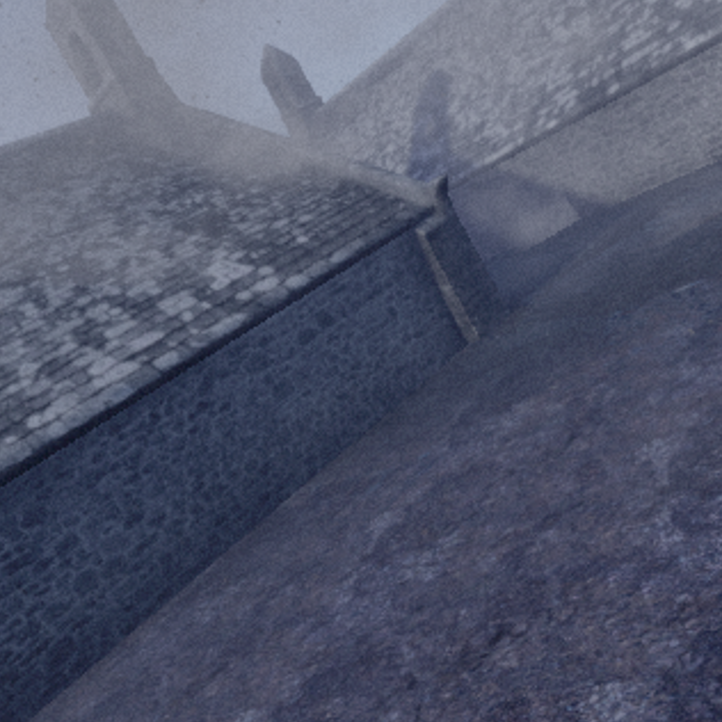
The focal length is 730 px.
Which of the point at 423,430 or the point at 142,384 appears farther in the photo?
the point at 423,430

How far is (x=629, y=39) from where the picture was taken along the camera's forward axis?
69.9 ft

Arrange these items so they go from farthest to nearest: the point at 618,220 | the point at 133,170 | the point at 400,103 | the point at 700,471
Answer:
the point at 400,103 > the point at 618,220 > the point at 133,170 > the point at 700,471

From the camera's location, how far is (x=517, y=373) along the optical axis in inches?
474

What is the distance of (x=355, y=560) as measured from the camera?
8.48m

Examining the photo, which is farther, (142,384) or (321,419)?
(321,419)

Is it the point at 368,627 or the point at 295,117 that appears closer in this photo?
the point at 368,627

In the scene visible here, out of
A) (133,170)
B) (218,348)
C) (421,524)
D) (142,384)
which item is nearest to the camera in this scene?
(421,524)

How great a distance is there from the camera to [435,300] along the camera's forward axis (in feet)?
50.5

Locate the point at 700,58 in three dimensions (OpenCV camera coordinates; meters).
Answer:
(8.46, -7.66, 19.64)

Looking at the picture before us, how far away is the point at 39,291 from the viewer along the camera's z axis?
483 inches

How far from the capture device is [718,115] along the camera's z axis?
20000 millimetres

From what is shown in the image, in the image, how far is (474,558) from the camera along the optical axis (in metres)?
7.20

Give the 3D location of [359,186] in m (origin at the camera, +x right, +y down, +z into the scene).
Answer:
(-0.11, -3.83, 16.21)

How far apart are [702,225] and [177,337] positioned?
10.3m

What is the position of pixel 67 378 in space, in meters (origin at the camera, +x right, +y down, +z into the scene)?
(-4.47, 0.26, 10.65)

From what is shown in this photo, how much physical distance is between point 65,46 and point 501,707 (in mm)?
19549

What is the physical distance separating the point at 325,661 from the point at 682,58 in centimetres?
1866

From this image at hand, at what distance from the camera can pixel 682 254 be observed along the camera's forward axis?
13.6 meters

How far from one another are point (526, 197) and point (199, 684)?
2018cm

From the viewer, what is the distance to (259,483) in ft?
38.7

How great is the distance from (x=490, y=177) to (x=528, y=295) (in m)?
9.04

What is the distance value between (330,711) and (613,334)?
7.48 m
